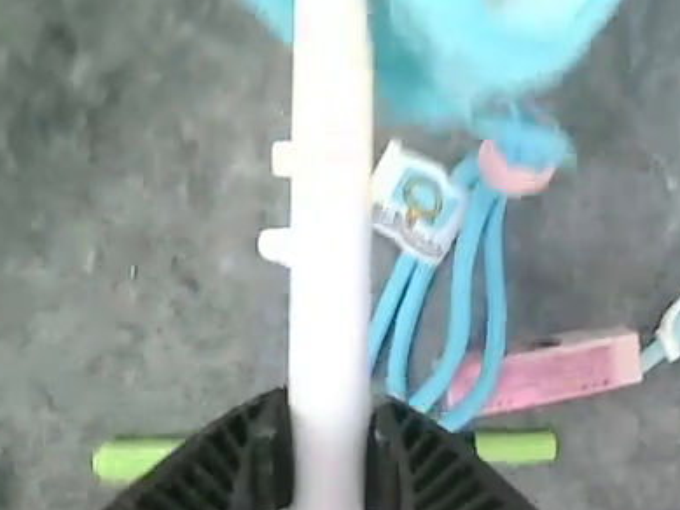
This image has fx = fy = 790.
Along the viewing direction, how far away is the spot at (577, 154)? 9.1 in
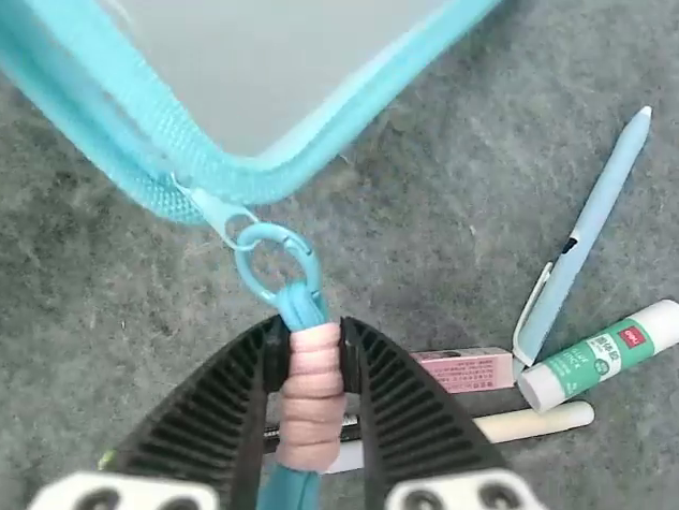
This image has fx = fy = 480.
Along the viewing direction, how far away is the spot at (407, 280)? 8.8 in
